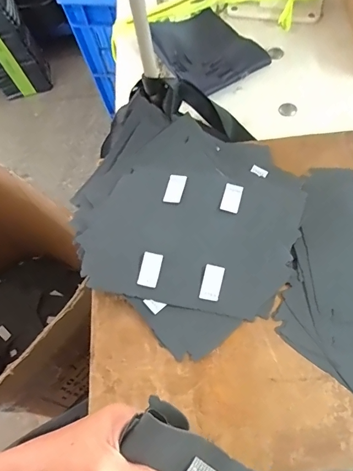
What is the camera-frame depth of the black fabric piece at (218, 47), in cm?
57.2
